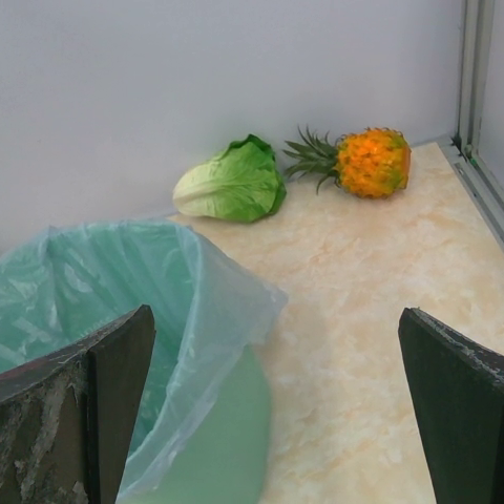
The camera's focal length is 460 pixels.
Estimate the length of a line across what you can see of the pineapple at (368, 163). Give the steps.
True size ≈ 18.0 cm
Edges: (295, 163), (410, 163)
Apparent size = 410 - 295 = 115 px
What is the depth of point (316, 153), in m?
0.705
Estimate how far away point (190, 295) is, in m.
0.409
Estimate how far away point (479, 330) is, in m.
0.531
